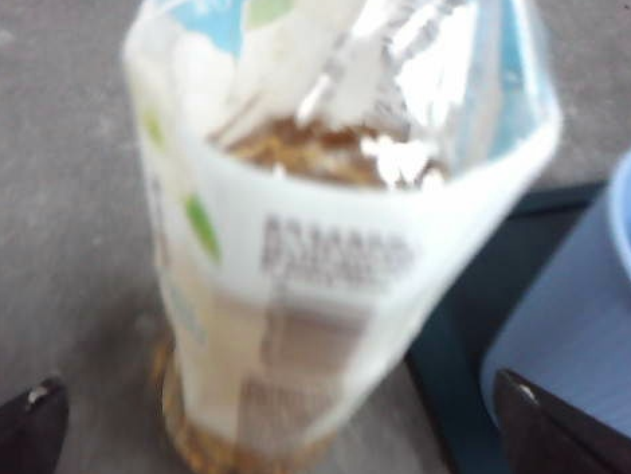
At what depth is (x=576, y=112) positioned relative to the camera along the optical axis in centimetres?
34.9

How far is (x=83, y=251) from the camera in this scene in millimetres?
249

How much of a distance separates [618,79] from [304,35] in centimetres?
34.0

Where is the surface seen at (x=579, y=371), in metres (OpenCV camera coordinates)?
(0.074, 0.038, 0.175)

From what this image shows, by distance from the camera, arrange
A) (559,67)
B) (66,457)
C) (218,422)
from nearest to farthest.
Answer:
(218,422) < (66,457) < (559,67)

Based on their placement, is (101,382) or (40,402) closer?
(40,402)

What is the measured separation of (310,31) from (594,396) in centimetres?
13.9

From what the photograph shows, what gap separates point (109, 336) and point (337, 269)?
17.7cm

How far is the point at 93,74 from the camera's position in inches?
11.96

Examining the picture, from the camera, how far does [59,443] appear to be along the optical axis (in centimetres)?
11.6

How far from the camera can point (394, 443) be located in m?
0.23

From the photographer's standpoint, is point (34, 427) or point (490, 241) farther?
point (490, 241)

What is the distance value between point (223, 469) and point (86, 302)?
3.74 inches

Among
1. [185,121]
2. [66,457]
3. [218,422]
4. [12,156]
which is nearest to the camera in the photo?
[185,121]

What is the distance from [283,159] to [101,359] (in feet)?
0.56

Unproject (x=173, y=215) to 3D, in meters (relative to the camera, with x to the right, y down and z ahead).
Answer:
(-0.019, -0.003, 0.080)

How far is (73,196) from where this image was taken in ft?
0.86

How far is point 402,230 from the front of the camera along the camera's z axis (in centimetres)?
7.4

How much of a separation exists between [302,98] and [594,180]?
275 millimetres

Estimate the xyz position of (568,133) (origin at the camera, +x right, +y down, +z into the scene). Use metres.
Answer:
(0.136, -0.056, 0.338)

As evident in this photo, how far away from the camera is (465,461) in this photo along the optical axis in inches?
8.82

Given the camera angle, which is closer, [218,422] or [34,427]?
[34,427]

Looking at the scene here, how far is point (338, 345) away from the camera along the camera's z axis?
0.09 metres
